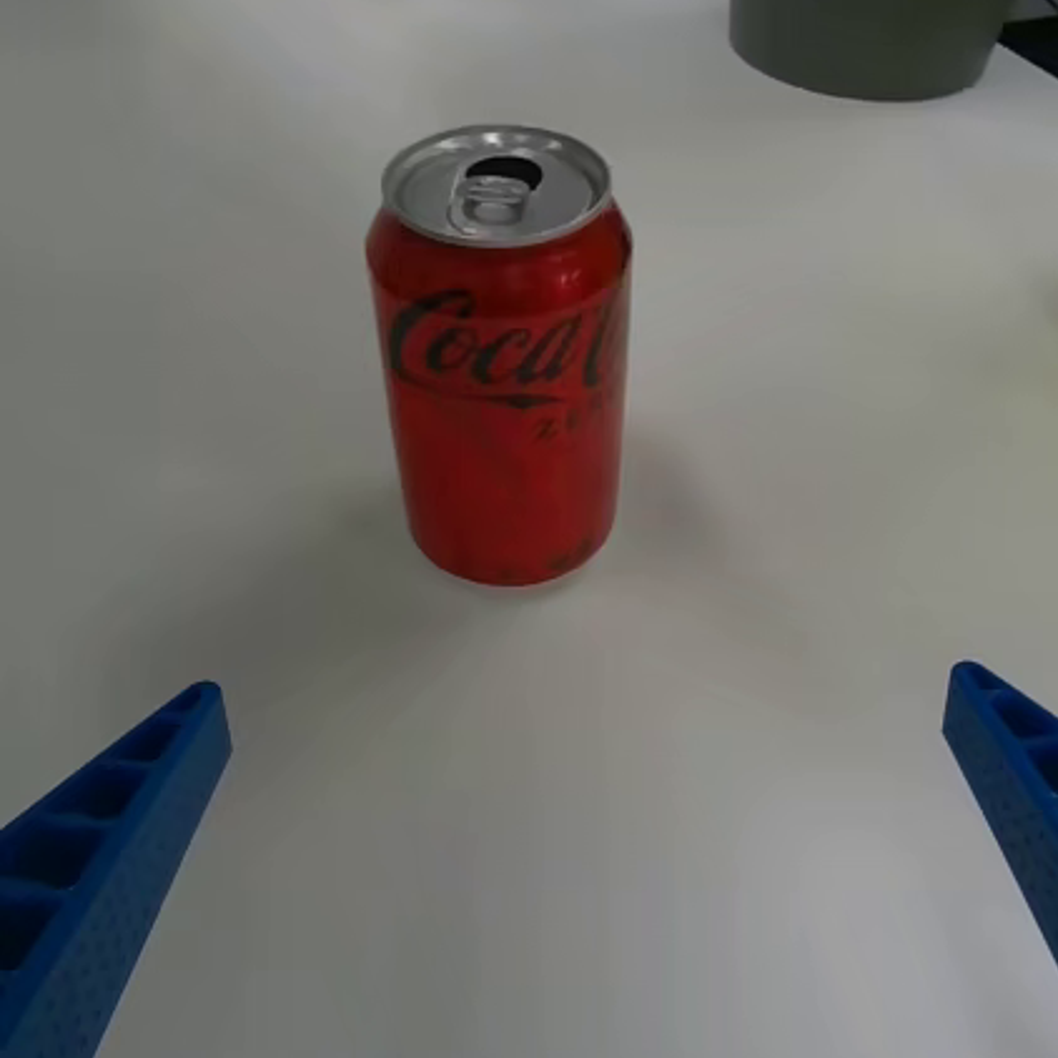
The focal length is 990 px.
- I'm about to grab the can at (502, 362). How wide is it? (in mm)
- Around 61mm.
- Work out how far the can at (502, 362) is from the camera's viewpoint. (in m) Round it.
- Around 0.23m.
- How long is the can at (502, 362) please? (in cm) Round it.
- Around 13cm.
